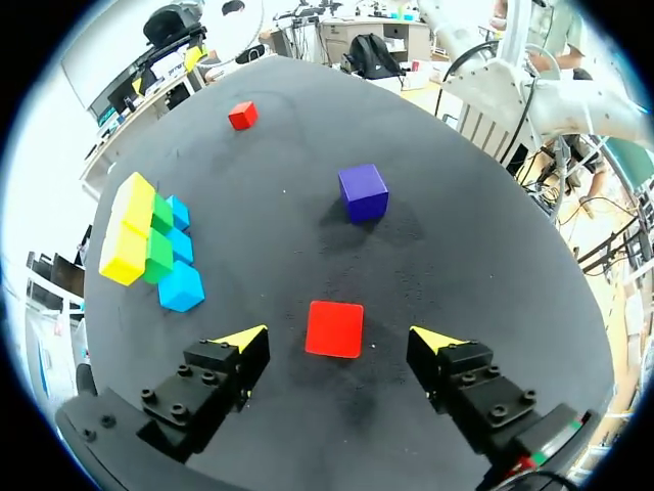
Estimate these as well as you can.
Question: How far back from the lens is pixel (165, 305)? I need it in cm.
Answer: 13.1 cm

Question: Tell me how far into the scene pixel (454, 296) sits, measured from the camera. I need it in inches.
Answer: 5.4 in

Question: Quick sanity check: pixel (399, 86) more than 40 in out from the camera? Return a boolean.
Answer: True

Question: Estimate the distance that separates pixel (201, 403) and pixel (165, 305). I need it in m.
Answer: 0.133 m

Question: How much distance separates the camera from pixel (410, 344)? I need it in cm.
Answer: 10.9 cm

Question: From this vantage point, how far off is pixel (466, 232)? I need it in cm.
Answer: 15.7 cm

